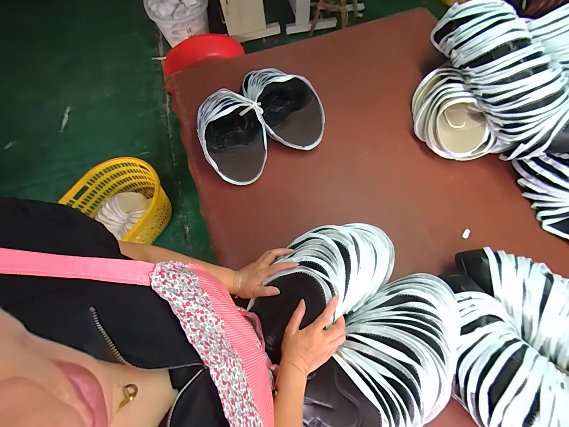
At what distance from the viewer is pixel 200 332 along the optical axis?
0.268 metres

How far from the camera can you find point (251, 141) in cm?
82.5

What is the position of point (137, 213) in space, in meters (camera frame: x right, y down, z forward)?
(-0.806, -0.001, 1.394)

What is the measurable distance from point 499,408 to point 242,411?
55.1 centimetres

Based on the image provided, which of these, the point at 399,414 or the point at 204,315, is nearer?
the point at 204,315

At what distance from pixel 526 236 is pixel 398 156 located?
419 millimetres

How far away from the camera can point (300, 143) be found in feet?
2.748

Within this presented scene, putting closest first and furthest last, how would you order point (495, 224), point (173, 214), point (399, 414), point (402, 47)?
point (399, 414)
point (495, 224)
point (402, 47)
point (173, 214)

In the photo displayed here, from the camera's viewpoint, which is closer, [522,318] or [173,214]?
[522,318]

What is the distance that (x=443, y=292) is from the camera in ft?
1.877

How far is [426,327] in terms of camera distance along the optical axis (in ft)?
1.703

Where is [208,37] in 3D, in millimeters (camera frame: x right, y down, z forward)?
(-567, -1316, 1900)

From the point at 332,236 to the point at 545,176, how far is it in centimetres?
61.4

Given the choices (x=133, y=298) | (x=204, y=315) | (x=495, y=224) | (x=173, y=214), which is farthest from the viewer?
(x=173, y=214)

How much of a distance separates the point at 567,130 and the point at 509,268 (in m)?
0.360

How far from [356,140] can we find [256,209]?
1.322 feet

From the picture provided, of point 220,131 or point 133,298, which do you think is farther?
point 220,131

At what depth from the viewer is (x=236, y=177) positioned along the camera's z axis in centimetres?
81.3

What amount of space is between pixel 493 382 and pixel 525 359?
77 millimetres

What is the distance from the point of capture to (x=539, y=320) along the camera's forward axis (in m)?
0.547

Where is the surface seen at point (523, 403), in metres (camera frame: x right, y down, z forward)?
(0.445, 0.354, 0.475)

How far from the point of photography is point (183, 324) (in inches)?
10.21

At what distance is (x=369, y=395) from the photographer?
18.33 inches
